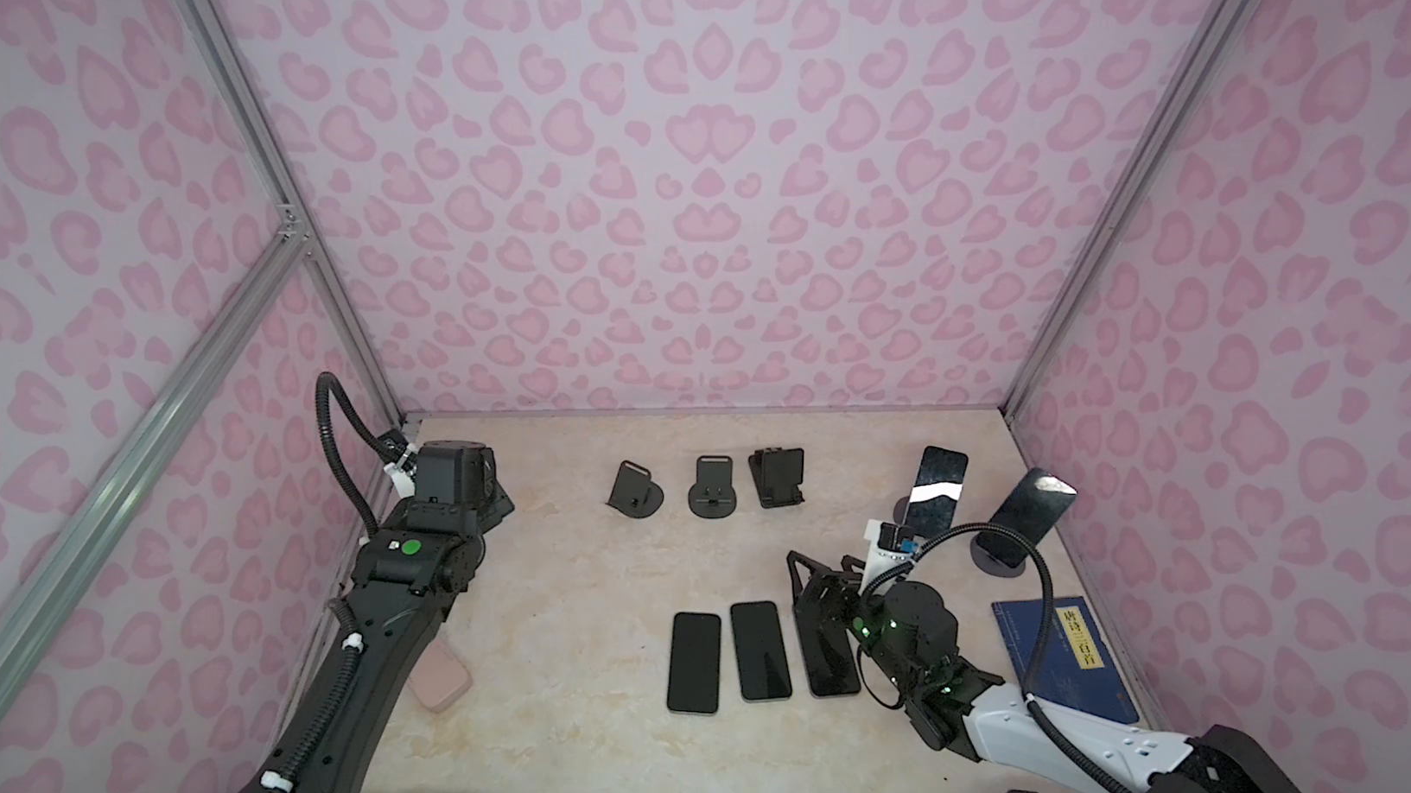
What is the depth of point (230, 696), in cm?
81.8
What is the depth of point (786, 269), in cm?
104.2
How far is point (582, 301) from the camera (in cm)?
108.0
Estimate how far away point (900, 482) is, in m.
1.138
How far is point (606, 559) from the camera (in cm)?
102.7
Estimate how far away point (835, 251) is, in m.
1.019
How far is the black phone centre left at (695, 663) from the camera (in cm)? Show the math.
True span ~ 14.5 cm
Edge pixels: (695, 612), (695, 714)
Span in pixels = 714 - 612 = 102 px
Focal length ~ 650 px
Depth = focal length * true span / span in pixels = 650 * 14.5 / 102 = 92.4 cm
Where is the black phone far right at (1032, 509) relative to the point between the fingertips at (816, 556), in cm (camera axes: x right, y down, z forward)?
33.4, -5.7, 8.9
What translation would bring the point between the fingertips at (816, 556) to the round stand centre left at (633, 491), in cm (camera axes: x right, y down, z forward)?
-25.3, -7.8, 19.5
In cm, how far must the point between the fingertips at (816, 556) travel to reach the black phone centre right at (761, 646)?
17.0
